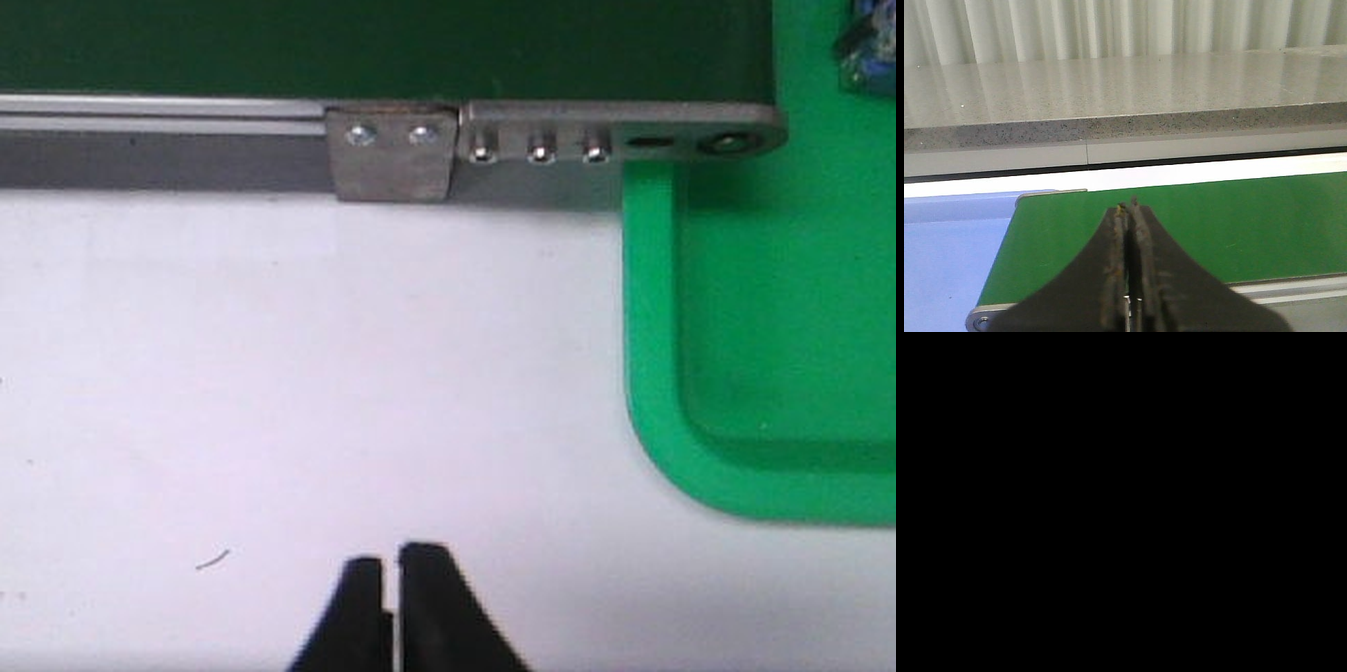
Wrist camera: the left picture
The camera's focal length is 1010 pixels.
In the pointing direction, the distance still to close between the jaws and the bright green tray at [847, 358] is 18 cm.
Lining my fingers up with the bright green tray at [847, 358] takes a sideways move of 13 cm right.
